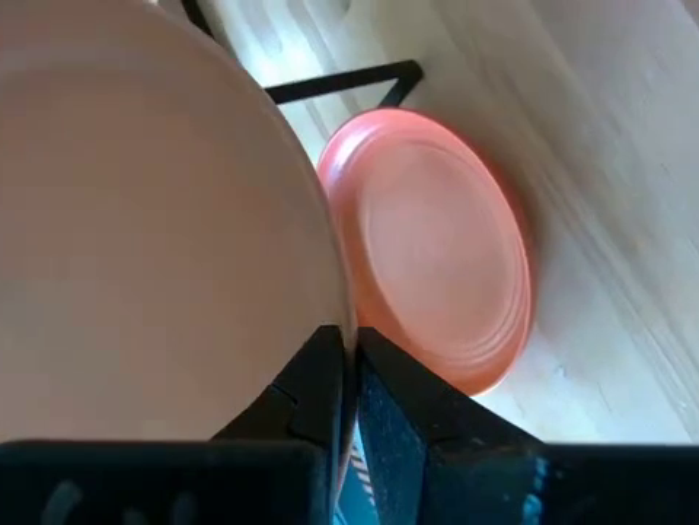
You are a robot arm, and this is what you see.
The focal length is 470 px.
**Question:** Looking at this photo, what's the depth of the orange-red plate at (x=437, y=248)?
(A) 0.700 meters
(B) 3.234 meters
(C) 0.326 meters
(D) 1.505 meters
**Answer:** C

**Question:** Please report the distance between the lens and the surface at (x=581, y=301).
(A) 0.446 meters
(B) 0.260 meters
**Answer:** B

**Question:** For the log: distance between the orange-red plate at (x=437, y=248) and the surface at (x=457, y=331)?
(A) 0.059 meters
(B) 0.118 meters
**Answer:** A

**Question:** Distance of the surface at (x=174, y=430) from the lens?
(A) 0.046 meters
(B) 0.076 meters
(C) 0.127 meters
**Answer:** C

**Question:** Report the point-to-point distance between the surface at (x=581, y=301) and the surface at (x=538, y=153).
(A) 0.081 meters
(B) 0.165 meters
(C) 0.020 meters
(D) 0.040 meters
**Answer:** A

